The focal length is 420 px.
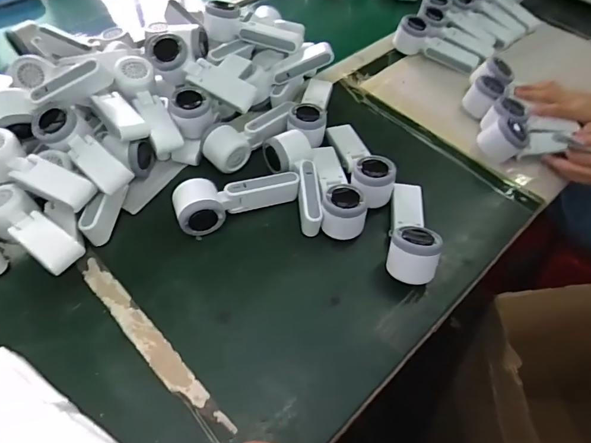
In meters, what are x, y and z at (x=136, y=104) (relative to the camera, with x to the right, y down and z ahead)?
(-0.224, -0.166, 0.599)

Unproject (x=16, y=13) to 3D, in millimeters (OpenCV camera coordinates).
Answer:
(-636, -475, 966)

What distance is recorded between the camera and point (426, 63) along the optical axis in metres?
0.824

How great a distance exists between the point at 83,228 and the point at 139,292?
0.335 feet

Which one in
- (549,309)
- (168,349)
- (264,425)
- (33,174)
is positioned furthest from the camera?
(549,309)

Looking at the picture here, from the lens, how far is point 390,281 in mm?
525

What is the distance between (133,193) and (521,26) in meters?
0.821

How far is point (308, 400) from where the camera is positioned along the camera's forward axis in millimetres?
436

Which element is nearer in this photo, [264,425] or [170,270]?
[264,425]

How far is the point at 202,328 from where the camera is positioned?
482 mm

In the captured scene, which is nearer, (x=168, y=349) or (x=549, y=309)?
(x=168, y=349)

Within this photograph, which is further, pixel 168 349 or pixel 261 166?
pixel 261 166

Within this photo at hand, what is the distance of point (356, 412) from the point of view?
1.417ft

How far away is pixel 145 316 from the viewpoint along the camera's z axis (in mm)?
487

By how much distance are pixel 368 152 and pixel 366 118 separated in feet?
0.473

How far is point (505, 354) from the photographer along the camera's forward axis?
2.105 feet

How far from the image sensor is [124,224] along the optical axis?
56.3cm

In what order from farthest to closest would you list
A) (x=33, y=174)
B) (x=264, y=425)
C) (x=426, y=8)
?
(x=426, y=8), (x=33, y=174), (x=264, y=425)

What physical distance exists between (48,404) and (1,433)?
3.9cm

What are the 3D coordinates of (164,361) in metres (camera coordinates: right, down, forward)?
(-0.142, 0.151, 0.458)

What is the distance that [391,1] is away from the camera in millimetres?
994

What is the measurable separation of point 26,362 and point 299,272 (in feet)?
1.002

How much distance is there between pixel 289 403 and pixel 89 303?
25.7 centimetres
